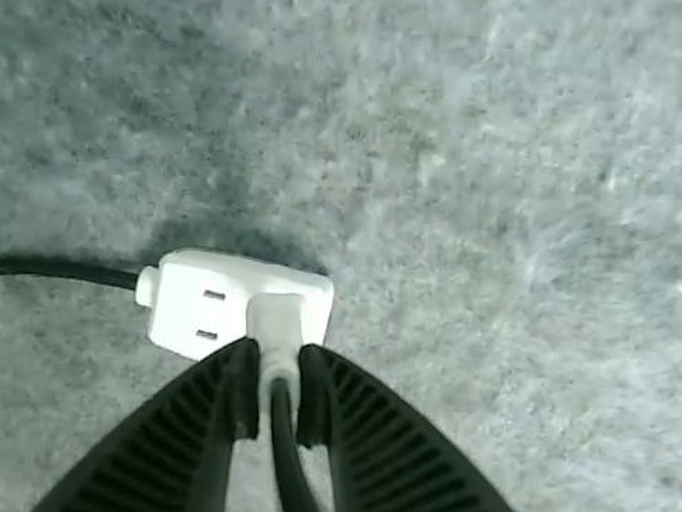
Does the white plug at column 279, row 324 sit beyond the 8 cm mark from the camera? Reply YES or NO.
YES
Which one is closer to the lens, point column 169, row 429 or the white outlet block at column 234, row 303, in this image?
point column 169, row 429
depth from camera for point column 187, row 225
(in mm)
191
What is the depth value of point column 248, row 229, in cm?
19.1
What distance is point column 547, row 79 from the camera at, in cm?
18.4
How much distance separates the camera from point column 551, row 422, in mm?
196
